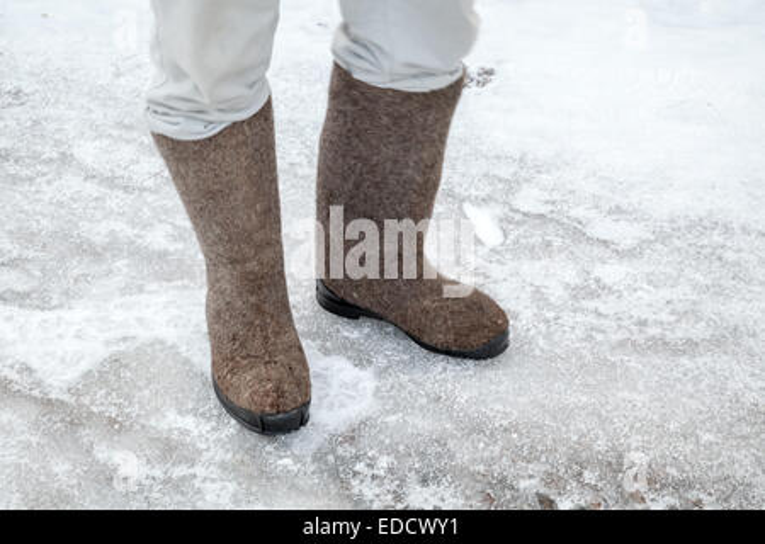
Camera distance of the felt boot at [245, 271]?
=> around 1.46 m
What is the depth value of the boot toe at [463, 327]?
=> around 1.57 m
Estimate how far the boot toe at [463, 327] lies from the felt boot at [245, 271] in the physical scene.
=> around 0.29 m
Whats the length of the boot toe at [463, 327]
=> around 0.12 m
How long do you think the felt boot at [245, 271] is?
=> around 0.35 m
